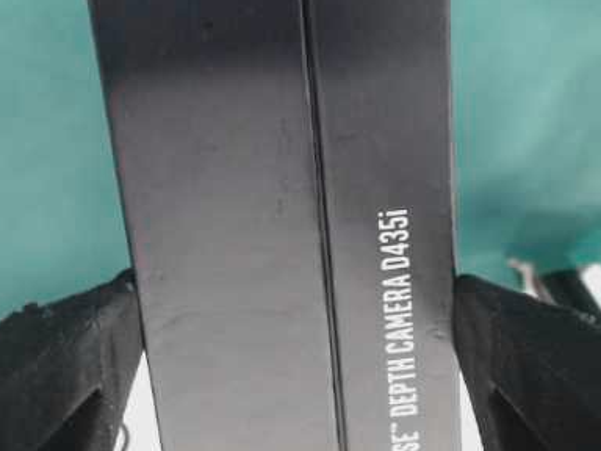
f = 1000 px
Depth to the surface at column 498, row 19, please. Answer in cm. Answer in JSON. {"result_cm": 46.9}
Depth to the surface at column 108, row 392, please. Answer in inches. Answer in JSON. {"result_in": 5.8}
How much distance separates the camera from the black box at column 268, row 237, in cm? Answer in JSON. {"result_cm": 15.6}
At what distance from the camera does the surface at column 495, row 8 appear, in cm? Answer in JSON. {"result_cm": 46.6}
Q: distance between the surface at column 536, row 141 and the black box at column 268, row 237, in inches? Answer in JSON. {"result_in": 14.4}
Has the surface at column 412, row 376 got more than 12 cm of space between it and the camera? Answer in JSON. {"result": true}
